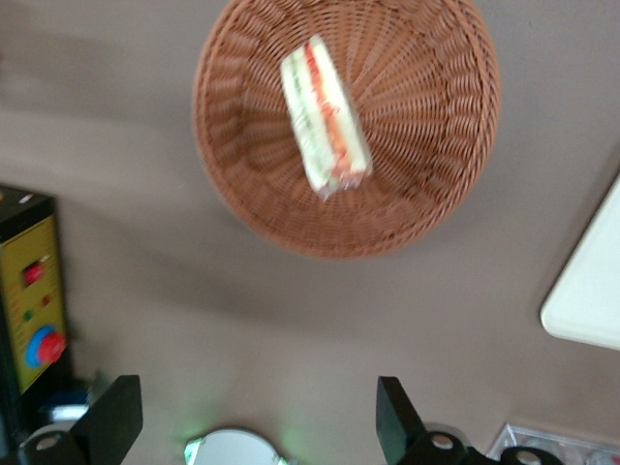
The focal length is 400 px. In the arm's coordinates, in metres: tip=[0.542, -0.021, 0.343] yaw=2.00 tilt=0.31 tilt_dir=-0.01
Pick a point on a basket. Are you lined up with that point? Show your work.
Basket: at (444, 197)
Where the gripper would land: (318, 174)
Gap right in the image ~ 0.134 m
Gap up in the image ~ -0.008 m
Image right, in the arm's axes = (cos(yaw), sin(yaw)) = (cos(2.00), sin(2.00)) = (-0.416, 0.909)
Image up, in the arm's axes = (-sin(yaw), cos(yaw)) = (-0.909, -0.416)
Move = gap right * image right + gap up * image up = 0.134 * (-0.416, 0.909) + (-0.008) * (-0.909, -0.416) = (-0.048, 0.125) m
Target = tip + move = (0.542, -0.021) + (-0.048, 0.125) = (0.494, 0.104) m
Distance to move = sqrt((-0.048)**2 + 0.125**2) = 0.134 m
Lined up (within 0.02 m)? 0.134 >= 0.02, so no
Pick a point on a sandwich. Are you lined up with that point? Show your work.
Sandwich: at (326, 120)
Where the gripper would land: (318, 174)
Gap right in the image ~ 0.011 m
Gap up in the image ~ 0.072 m
Image right, in the arm's axes = (cos(yaw), sin(yaw)) = (cos(2.00), sin(2.00)) = (-0.416, 0.909)
Image up, in the arm's axes = (-sin(yaw), cos(yaw)) = (-0.909, -0.416)
Move = gap right * image right + gap up * image up = 0.011 * (-0.416, 0.909) + 0.072 * (-0.909, -0.416) = (-0.070, -0.020) m
Target = tip + move = (0.542, -0.021) + (-0.070, -0.020) = (0.472, -0.041) m
Distance to move = sqrt((-0.070)**2 + (-0.020)**2) = 0.073 m
Lined up (within 0.02 m)? 0.073 >= 0.02, so no
